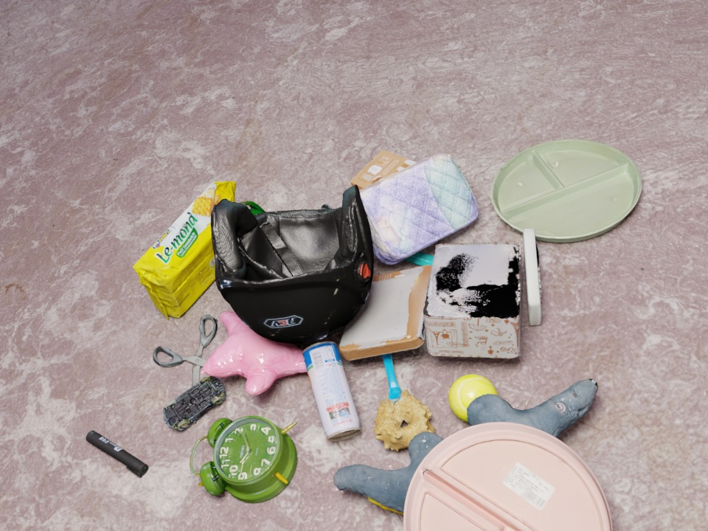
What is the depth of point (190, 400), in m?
1.048
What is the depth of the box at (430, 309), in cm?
99.8
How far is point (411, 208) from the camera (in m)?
1.068
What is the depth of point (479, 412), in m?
0.790
